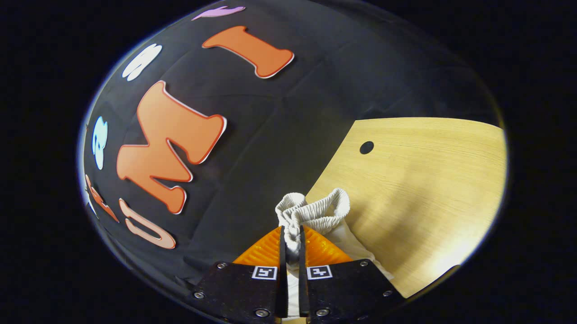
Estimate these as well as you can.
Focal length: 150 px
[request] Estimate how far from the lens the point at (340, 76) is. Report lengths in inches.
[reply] 16.7 in
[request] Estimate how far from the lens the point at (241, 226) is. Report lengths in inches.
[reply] 19.1 in
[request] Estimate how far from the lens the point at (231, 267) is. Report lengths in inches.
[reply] 2.2 in
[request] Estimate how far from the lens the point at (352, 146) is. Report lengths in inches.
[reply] 18.2 in
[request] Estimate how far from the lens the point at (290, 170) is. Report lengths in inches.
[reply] 19.0 in
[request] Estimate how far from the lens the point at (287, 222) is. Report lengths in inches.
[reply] 5.4 in
